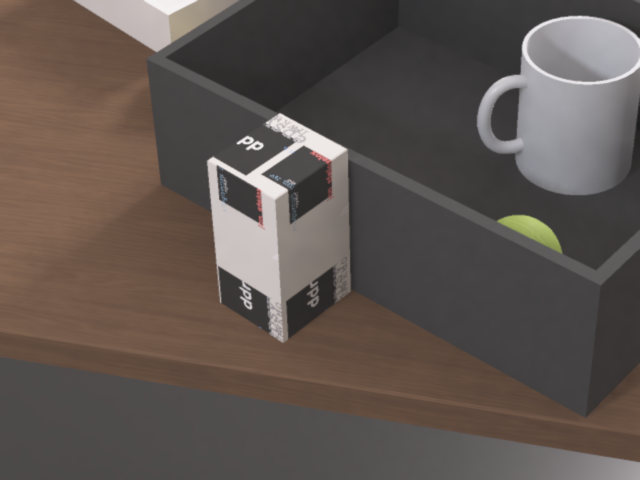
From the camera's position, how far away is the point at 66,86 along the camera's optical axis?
1399 millimetres

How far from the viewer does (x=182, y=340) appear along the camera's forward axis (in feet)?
3.799

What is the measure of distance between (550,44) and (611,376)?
0.991 feet

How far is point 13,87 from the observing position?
140.1cm

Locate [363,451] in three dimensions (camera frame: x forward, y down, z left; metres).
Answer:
(1.928, 0.250, -0.051)

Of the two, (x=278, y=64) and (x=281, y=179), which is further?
(x=278, y=64)

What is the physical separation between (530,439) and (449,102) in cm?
35.7

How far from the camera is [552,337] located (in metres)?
1.070

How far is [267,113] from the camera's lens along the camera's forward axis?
1.159m

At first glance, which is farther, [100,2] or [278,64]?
[100,2]

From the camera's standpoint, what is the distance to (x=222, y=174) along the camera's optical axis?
1096 mm

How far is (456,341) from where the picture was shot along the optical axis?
1142mm

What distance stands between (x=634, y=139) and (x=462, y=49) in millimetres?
182

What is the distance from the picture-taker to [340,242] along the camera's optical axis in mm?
1151

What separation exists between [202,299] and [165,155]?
0.452 ft

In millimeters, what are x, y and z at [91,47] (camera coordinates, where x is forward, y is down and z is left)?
(1444, -170, 202)

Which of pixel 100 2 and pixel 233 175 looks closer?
pixel 233 175
